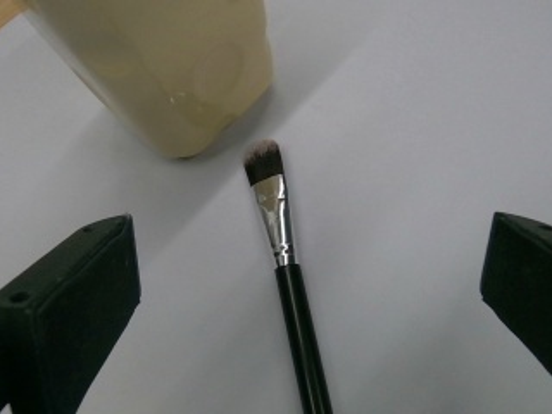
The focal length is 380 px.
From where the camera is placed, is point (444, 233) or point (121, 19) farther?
point (444, 233)

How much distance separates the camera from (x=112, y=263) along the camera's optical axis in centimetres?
8.0

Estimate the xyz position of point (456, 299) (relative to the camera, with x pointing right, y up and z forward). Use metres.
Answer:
(0.079, -0.040, 0.165)

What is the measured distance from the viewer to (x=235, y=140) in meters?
0.206

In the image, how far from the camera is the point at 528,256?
0.259ft

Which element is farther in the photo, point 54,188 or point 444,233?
point 54,188

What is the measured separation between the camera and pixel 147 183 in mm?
202

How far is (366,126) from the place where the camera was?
0.657 feet

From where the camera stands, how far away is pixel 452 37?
0.215 m

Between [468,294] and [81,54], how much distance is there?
18.0cm

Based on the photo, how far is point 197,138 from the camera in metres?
0.191

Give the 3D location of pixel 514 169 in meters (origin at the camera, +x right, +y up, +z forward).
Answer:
(0.116, 0.018, 0.182)

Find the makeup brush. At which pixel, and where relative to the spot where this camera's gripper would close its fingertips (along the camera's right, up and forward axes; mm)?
(283, 266), offset (-4, -20, 58)

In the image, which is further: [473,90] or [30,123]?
[30,123]

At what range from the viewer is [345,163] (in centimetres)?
19.4

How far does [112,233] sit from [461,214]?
15.6 cm

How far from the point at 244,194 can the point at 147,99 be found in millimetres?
67

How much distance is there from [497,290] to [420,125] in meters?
0.126

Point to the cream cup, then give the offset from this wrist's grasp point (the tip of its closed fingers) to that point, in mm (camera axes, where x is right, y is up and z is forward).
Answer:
[164, 64], offset (-50, 62, 29)
